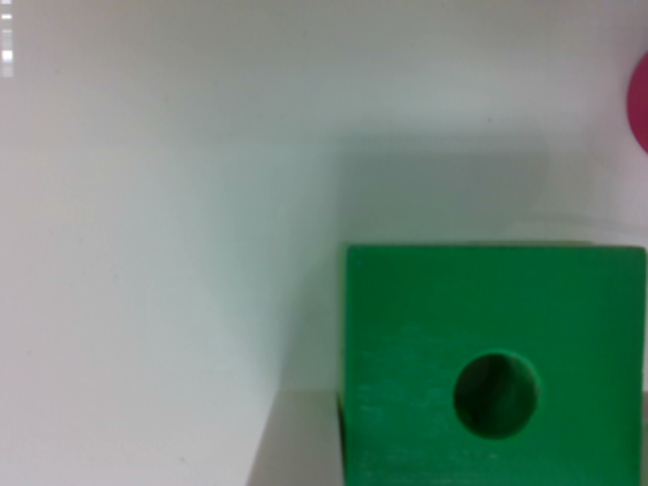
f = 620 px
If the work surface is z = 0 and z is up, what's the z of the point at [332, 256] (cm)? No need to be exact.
Approx. 0 cm
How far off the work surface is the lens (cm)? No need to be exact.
Approx. 15 cm
